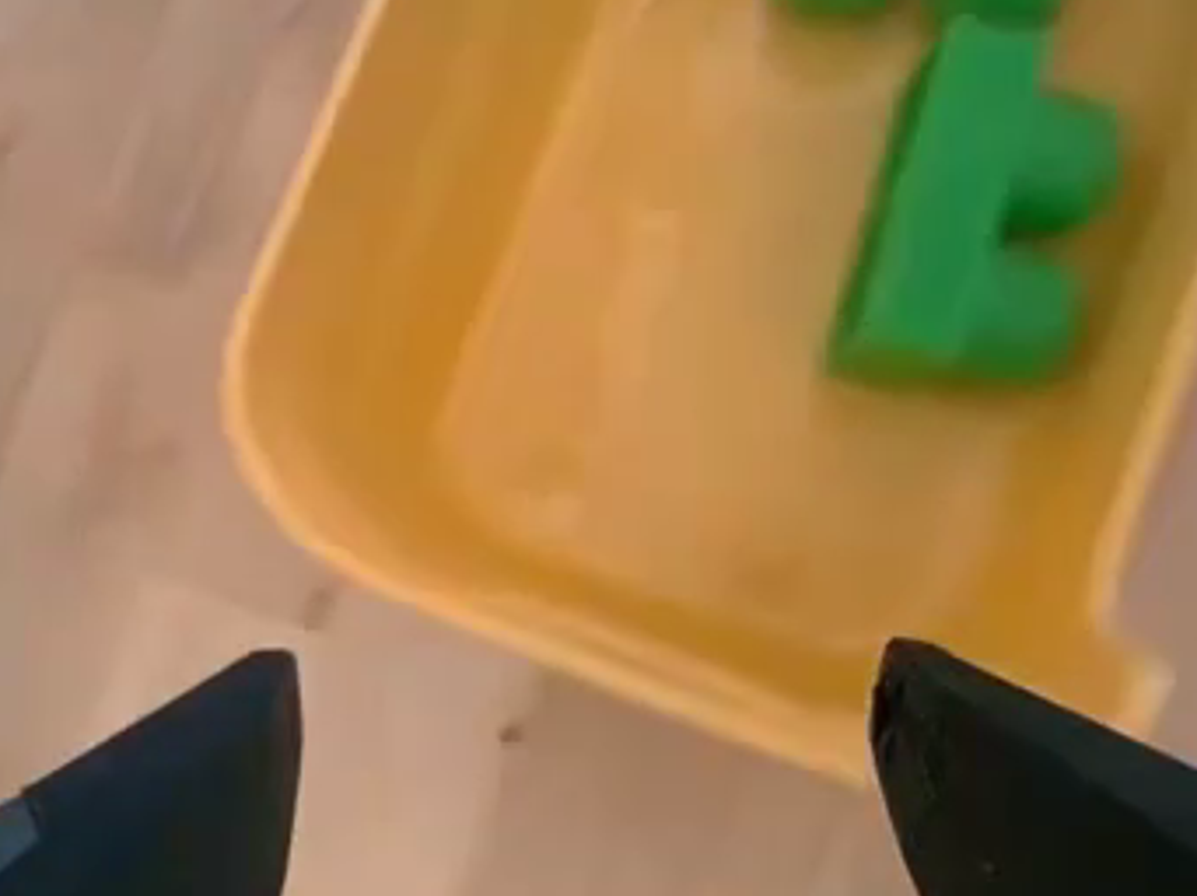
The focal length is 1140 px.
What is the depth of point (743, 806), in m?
0.236
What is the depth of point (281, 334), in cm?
18.8
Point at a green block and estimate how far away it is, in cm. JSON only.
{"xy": [957, 313], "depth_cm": 20.6}
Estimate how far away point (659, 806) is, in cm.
23.9
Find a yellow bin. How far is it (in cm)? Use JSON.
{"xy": [554, 439], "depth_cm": 24.8}
